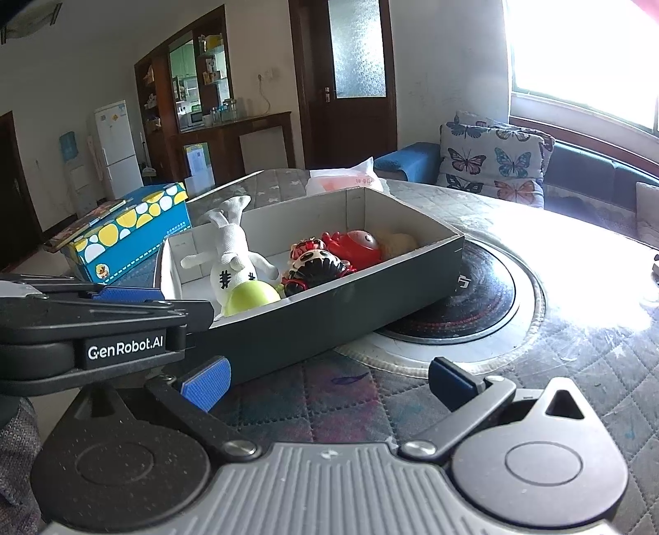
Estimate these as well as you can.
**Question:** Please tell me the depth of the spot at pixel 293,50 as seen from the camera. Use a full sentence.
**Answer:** From the lens, the spot at pixel 293,50 is about 6.4 ft away.

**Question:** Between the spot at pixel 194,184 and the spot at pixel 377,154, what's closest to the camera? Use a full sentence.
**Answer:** Of the spot at pixel 194,184 and the spot at pixel 377,154, the camera is closer to the spot at pixel 377,154.

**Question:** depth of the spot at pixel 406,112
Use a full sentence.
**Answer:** From the lens, the spot at pixel 406,112 is about 5.9 ft away.

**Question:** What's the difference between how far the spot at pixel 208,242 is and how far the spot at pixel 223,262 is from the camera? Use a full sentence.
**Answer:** How much farther the spot at pixel 208,242 is than the spot at pixel 223,262 from the camera: 0.2 ft.

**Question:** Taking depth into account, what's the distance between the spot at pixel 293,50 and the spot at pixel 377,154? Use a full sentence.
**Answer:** The 3D distance between the spot at pixel 293,50 and the spot at pixel 377,154 comes to 3.8 ft.

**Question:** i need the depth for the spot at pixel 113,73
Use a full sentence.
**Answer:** In this image, the depth of the spot at pixel 113,73 is roughly 9.6 ft.

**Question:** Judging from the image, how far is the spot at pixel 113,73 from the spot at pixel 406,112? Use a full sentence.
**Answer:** Taking depth into account, the spot at pixel 113,73 and the spot at pixel 406,112 are 14.7 ft apart.

